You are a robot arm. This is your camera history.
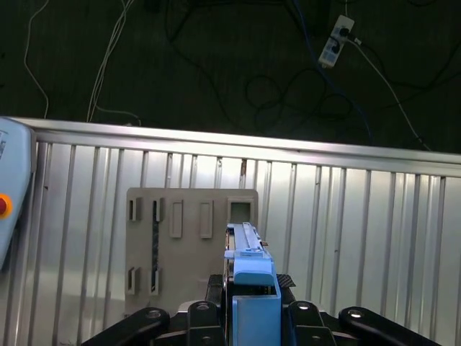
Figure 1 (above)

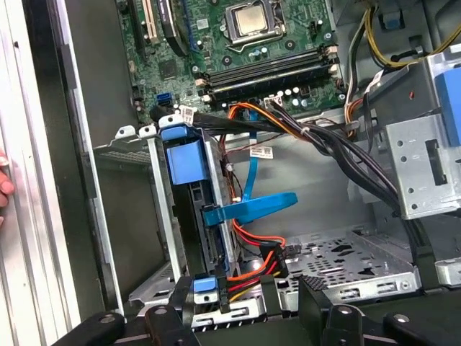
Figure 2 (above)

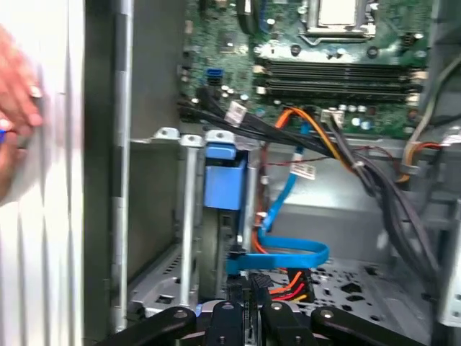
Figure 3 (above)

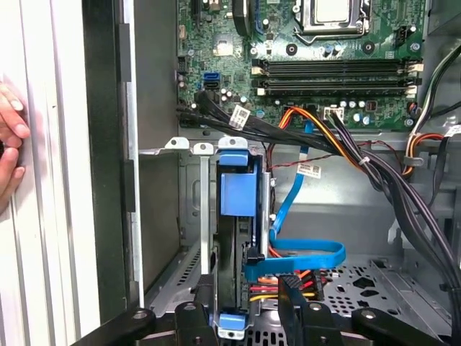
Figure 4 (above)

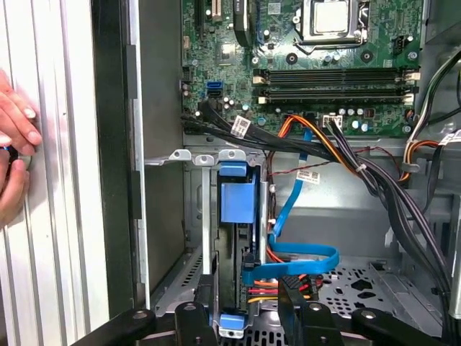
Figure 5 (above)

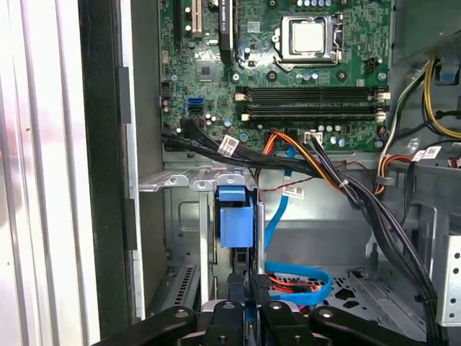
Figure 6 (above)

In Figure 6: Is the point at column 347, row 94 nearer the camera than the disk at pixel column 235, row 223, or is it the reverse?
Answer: The disk at pixel column 235, row 223
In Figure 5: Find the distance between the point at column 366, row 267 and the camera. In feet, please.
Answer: 1.1 ft
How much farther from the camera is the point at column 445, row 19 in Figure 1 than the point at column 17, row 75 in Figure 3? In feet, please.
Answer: 3.1 ft
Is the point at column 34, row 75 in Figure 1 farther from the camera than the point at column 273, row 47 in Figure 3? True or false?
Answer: True
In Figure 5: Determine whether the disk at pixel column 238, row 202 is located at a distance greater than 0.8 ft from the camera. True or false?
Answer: False
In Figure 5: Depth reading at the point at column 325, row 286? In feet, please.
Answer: 0.9 ft
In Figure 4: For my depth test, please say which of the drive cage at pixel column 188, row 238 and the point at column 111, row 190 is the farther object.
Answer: The drive cage at pixel column 188, row 238
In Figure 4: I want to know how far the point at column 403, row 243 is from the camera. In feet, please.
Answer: 0.9 ft
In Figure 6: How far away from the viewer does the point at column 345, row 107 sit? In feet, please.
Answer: 1.0 ft
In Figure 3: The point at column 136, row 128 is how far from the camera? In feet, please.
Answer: 0.7 ft
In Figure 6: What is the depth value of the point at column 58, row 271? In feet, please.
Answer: 1.2 ft
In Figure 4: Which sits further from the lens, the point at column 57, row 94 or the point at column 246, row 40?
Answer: The point at column 57, row 94
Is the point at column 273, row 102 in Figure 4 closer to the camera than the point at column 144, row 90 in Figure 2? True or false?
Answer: True
